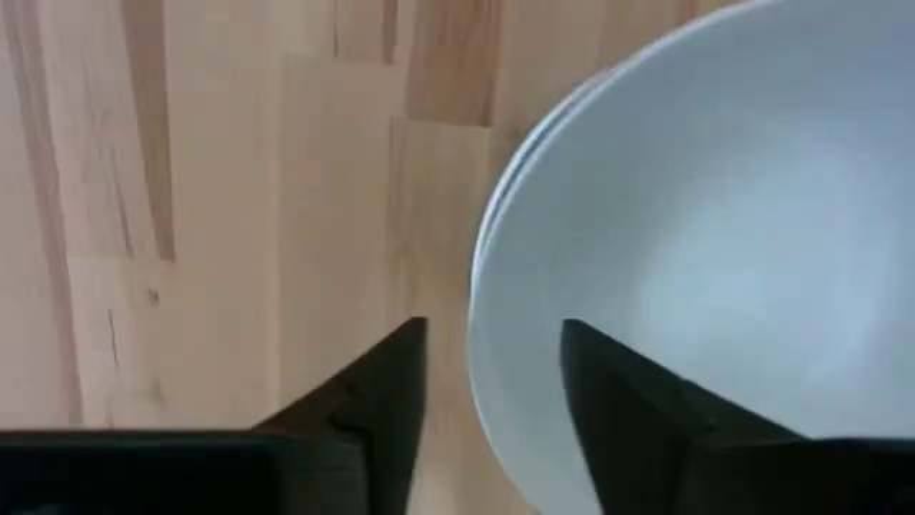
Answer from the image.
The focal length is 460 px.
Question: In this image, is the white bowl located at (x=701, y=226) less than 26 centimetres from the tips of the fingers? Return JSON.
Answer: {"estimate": true}

